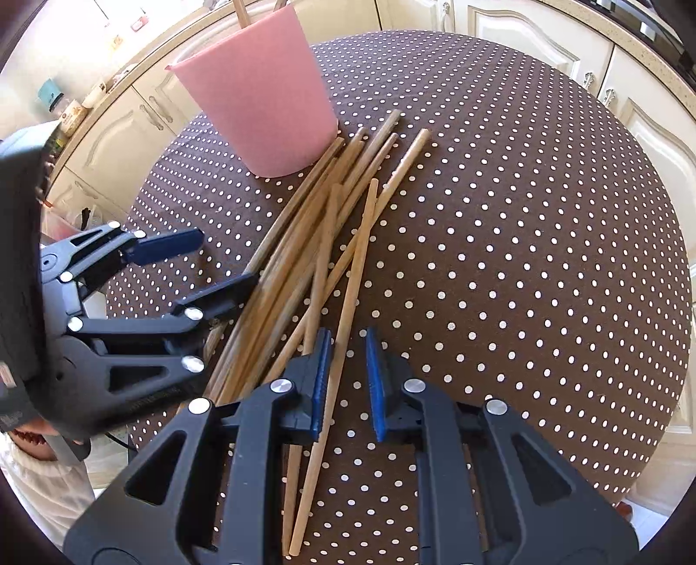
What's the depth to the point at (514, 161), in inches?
5.8

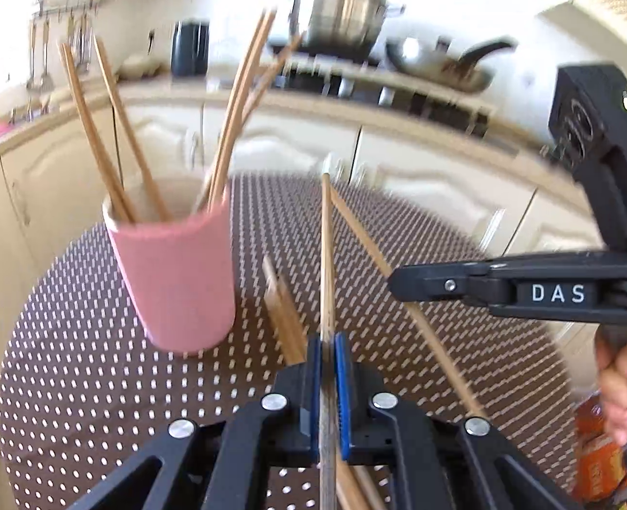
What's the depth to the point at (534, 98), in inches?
31.3

